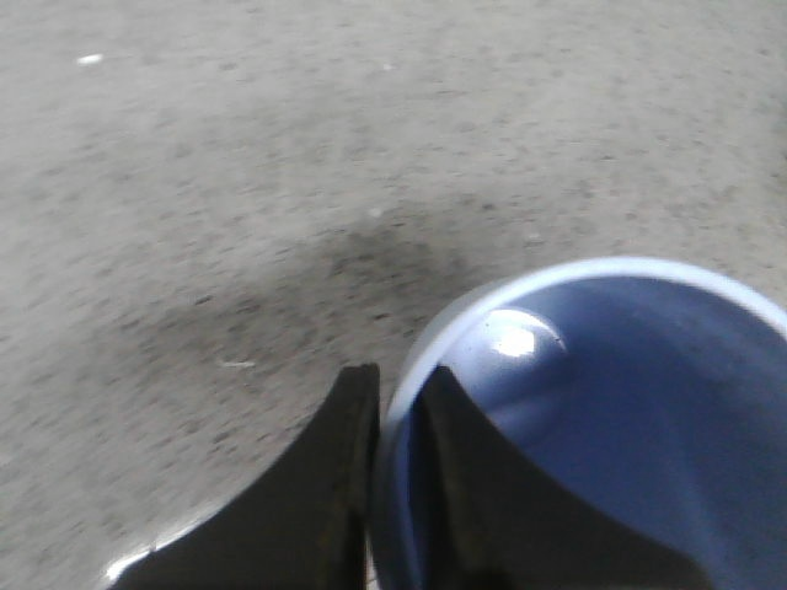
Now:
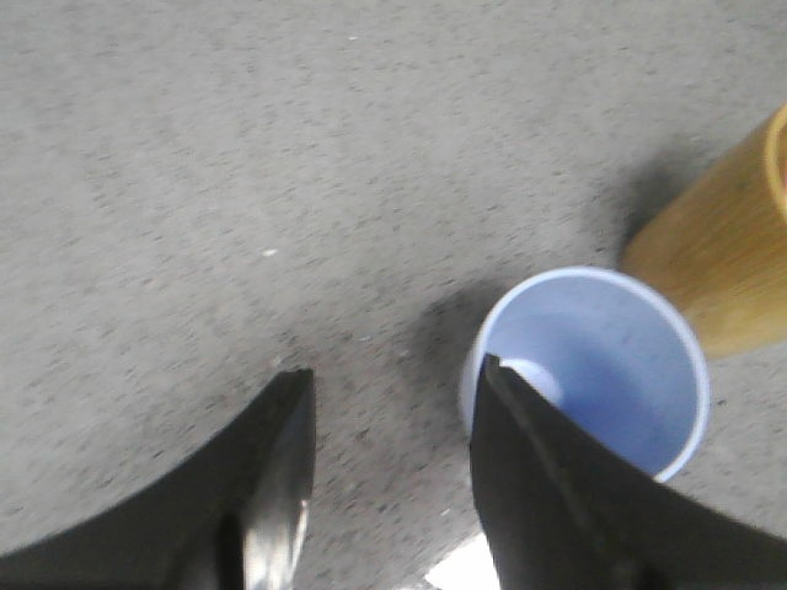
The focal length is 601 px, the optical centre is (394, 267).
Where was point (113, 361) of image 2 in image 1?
[165, 166]
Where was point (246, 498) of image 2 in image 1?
on the gripper
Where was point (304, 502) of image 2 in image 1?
on the gripper
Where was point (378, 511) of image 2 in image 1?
hidden
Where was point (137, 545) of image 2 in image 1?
on the gripper
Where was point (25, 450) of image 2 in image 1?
[33, 258]
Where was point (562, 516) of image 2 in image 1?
on the gripper
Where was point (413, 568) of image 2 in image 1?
hidden
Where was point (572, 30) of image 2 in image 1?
out of view
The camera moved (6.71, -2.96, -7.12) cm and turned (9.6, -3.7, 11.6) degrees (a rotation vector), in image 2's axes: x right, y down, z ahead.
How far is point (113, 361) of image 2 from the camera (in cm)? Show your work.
Match in image 1: (165, 166)
Lens distortion: small
With the camera's turn undone = (165, 166) rotated by (-9.6, 3.7, -11.6) degrees = (205, 311)
Shift in x = 205 − 113 = 92 px
Pixels from centre = 205 − 394 = -189 px
Depth = (focal length × move right − pixels from centre × move ahead) / shift = (601 × 6.71 − (-189) × (-7.12)) / 92 = (4032.71 − 1345.68) / 92 = 2687.03 / 92 = 29.2 cm
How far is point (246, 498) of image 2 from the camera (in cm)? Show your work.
Match in image 1: it moves with the camera, so can't triangulate
Depth ≈ 7.4 cm
